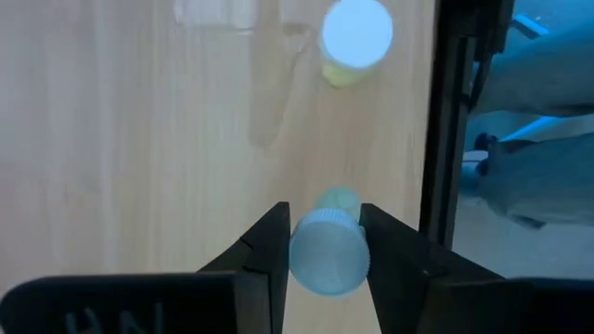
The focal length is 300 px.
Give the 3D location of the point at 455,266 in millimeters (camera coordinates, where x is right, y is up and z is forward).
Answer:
(33, -21, 63)

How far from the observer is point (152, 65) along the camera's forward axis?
17.7 centimetres

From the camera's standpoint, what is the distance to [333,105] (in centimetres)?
17.7

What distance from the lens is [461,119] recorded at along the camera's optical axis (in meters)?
0.21

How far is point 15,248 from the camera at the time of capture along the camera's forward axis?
9.37 inches

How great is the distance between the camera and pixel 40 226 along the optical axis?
0.24 metres

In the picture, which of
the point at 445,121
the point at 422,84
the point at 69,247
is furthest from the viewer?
the point at 69,247

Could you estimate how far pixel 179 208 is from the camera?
0.610ft

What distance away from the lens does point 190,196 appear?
18.5cm

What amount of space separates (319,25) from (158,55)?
96 millimetres

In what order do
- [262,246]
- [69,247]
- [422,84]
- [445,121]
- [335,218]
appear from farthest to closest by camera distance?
[69,247] > [445,121] > [422,84] > [335,218] > [262,246]

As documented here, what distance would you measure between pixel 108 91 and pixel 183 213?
8.7 centimetres

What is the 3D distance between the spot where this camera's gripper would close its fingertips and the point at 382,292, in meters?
0.03

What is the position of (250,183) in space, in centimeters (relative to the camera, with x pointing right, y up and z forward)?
(-3.0, -0.8, 18.3)

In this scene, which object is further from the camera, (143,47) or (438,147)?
(438,147)

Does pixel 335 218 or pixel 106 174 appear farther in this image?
pixel 106 174

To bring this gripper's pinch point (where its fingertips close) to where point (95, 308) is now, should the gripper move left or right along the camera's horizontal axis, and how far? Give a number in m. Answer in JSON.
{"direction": "left", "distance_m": 0.034}

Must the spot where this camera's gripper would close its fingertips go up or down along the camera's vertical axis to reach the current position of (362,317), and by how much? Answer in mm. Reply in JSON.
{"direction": "down", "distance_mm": 75}

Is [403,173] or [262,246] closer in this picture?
[262,246]

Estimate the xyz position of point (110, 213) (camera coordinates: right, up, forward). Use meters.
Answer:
(-0.119, -0.028, 0.187)

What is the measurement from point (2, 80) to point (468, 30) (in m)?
0.34

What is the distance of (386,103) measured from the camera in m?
0.18

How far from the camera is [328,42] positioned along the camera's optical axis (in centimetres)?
11.3

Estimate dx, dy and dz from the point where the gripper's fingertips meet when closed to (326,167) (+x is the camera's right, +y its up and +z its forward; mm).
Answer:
(6, 20, 71)

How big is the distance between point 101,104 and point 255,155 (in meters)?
0.10

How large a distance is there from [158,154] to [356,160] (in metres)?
0.12

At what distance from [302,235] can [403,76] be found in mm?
125
